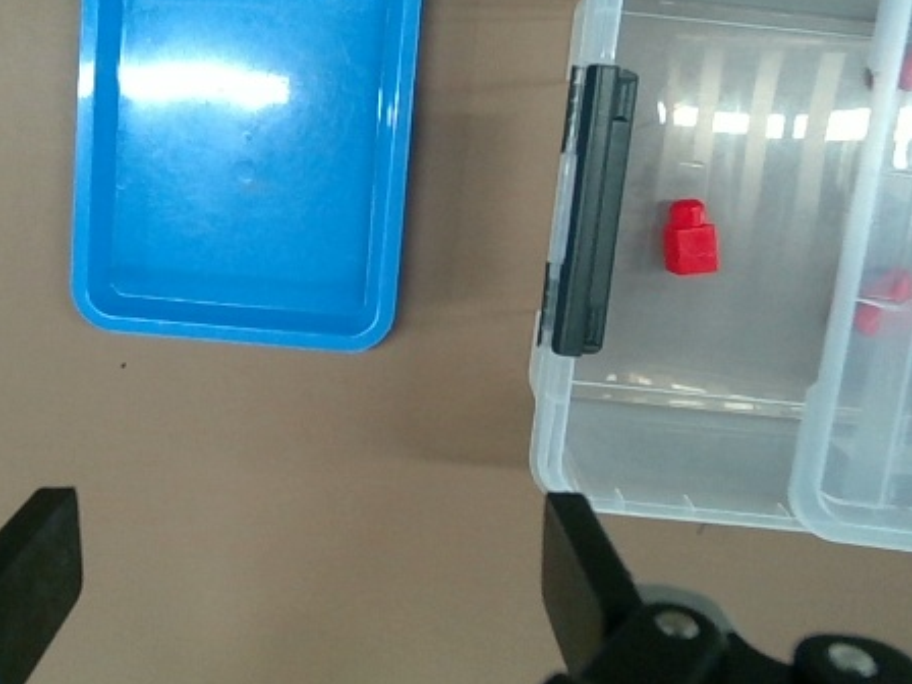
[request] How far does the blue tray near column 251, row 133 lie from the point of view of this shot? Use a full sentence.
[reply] Relative to the camera, the blue tray near column 251, row 133 sits at a depth of 0.650 m.
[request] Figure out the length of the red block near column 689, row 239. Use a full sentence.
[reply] The physical length of the red block near column 689, row 239 comes to roughly 0.061 m.
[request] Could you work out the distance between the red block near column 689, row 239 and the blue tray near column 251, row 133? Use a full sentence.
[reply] Measured point to point, the red block near column 689, row 239 and the blue tray near column 251, row 133 are 0.358 m apart.
